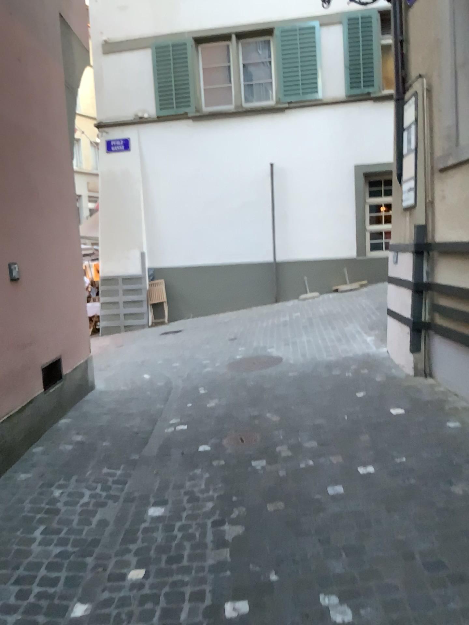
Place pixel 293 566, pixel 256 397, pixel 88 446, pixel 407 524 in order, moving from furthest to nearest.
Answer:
1. pixel 256 397
2. pixel 88 446
3. pixel 407 524
4. pixel 293 566

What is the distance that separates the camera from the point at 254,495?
10.2 feet

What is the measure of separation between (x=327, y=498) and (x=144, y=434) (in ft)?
5.87

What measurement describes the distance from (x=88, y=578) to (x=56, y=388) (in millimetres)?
2308

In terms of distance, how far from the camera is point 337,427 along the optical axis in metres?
4.01

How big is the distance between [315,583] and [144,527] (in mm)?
1022

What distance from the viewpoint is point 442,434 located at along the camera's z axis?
365 cm

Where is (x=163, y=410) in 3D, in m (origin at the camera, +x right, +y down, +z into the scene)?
(-0.64, 0.96, 4.83)

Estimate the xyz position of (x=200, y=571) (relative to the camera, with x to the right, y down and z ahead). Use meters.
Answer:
(-0.15, 1.23, 2.43)

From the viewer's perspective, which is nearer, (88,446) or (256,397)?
(88,446)

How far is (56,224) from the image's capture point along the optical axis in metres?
4.83

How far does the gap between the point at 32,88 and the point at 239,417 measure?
324 cm

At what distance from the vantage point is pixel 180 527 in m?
2.82

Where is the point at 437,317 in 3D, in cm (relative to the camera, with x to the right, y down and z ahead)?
(181, 10, 466)

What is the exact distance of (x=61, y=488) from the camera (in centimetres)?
330

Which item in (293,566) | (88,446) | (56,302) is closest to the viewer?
(293,566)

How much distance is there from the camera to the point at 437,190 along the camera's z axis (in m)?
4.54

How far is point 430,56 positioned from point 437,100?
38cm

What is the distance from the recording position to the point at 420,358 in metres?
4.97

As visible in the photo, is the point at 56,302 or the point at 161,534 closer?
the point at 161,534

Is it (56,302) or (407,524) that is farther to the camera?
(56,302)

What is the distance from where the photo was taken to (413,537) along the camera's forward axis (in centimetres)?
252

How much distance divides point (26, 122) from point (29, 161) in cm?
30
